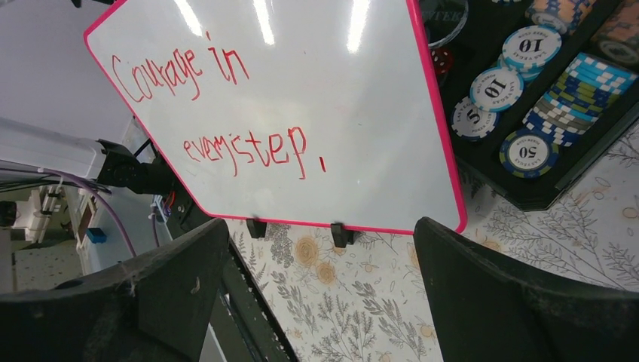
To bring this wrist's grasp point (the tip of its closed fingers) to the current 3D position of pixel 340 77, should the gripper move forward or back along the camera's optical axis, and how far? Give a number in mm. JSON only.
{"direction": "forward", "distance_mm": 106}

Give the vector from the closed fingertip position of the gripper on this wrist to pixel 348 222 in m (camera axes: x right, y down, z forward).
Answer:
(0.030, 0.023, 0.211)

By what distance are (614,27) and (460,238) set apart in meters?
0.22

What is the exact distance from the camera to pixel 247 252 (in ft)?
1.71

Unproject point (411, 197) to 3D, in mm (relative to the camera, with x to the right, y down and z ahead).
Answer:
(80, 12, 293)

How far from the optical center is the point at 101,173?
22.05 inches

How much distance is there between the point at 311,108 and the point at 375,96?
0.07 m

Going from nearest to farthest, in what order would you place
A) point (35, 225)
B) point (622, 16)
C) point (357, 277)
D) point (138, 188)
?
point (622, 16), point (357, 277), point (138, 188), point (35, 225)

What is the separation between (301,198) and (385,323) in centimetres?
16.9

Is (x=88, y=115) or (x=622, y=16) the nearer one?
(x=622, y=16)

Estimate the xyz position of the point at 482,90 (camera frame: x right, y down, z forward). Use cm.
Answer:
(13.6, -8.0, 27.4)

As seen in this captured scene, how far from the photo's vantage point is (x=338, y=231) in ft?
1.20

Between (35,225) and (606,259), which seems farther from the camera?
(35,225)

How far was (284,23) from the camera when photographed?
0.25m

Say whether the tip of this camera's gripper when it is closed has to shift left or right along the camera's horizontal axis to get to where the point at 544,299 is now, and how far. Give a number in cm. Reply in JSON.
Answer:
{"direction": "right", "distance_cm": 4.4}

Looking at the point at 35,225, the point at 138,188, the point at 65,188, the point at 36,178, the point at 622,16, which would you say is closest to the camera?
the point at 622,16

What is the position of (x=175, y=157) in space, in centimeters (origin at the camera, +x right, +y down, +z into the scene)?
(-21.6, -4.0, 47.8)

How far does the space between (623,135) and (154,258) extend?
33.3 cm

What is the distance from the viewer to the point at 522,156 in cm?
25.4

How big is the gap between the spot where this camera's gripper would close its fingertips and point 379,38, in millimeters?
143

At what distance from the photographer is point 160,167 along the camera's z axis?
0.66m

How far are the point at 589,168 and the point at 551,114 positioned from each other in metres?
0.08

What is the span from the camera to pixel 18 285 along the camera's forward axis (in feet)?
6.73

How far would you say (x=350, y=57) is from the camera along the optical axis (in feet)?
0.79

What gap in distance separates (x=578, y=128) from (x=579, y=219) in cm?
8.7

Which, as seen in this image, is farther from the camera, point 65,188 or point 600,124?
point 65,188

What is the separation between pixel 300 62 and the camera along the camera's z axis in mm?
266
